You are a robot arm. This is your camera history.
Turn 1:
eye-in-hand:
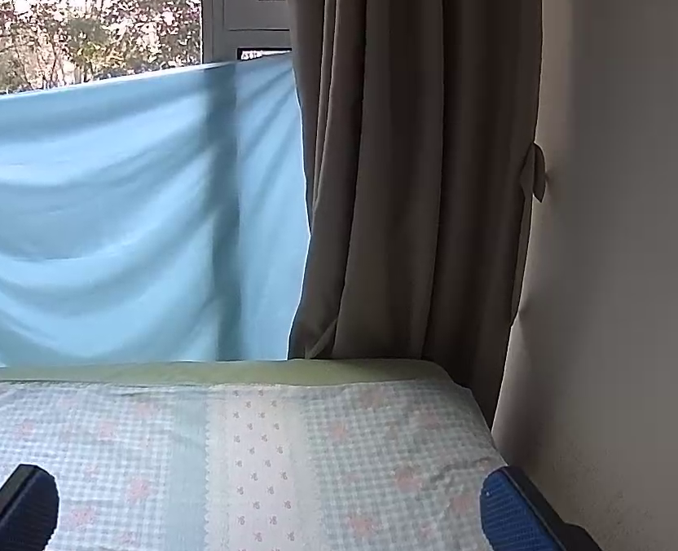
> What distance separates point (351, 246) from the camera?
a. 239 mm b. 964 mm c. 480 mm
b.
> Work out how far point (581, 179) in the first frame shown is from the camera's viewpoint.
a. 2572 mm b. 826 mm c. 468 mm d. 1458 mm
b.
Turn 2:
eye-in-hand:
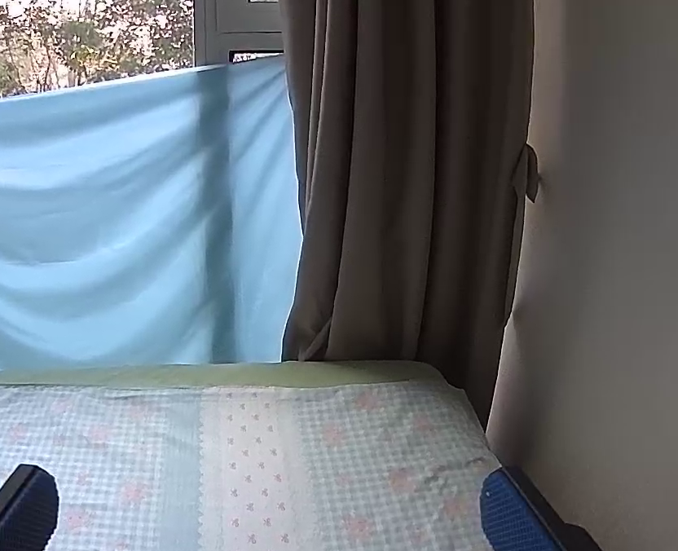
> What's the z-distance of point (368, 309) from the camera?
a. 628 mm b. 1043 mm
b.
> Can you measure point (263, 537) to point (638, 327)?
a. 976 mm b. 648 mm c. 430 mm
b.
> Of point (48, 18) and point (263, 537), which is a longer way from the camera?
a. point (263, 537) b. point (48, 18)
b.
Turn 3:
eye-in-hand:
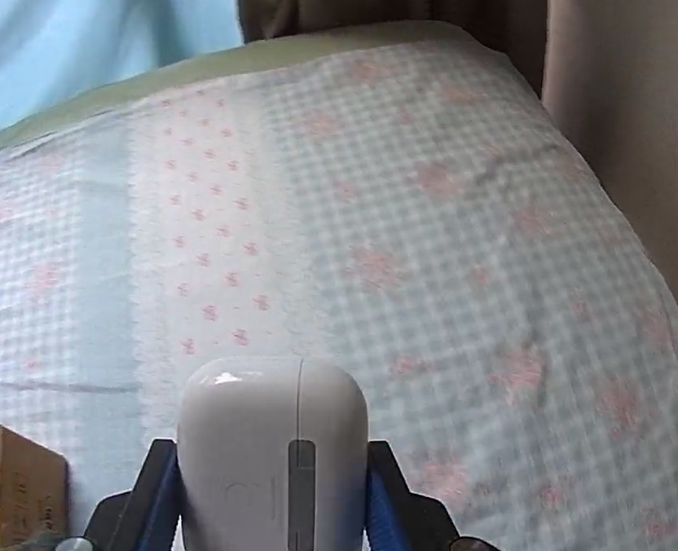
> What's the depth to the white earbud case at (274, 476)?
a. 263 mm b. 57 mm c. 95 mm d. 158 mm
c.
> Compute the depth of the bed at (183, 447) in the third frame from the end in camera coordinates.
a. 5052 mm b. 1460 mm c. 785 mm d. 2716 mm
c.
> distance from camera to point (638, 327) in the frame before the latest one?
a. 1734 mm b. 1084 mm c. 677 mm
c.
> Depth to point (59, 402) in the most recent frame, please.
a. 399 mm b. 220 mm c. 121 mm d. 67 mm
a.
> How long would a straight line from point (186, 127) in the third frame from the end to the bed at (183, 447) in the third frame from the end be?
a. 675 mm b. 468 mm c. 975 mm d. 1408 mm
a.
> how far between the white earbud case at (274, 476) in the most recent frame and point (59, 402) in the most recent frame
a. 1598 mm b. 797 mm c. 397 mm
c.
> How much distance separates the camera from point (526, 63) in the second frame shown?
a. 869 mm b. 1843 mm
a.
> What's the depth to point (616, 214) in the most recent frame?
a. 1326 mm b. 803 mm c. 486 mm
c.
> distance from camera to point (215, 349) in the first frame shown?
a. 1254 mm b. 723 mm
a.
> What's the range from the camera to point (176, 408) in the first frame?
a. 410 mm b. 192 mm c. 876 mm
c.
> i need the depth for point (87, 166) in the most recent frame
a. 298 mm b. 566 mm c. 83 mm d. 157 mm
b.
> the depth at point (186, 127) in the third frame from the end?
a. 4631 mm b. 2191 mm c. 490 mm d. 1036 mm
d.
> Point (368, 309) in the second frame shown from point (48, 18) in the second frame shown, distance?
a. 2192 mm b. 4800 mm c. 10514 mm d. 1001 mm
d.
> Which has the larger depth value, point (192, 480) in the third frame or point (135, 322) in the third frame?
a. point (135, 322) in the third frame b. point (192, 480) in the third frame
a.
